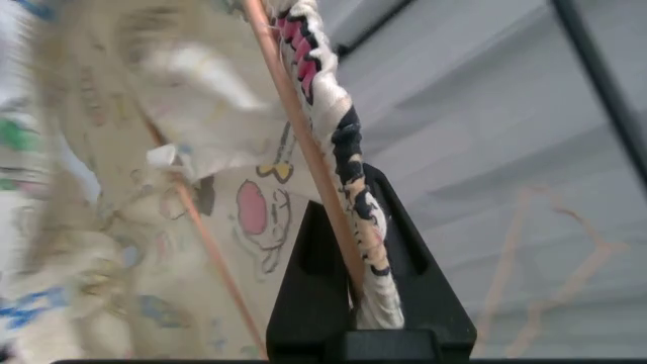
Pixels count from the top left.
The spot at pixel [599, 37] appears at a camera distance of 42.2 cm.
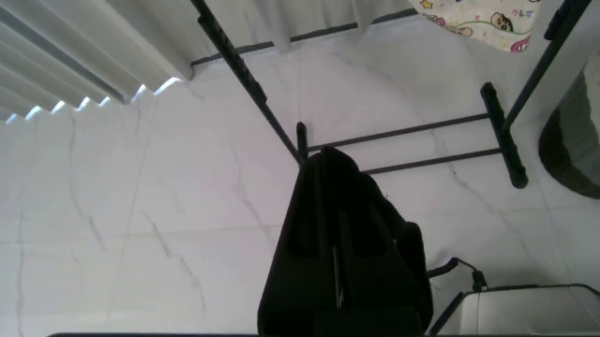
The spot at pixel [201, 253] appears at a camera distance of 119.4 cm.
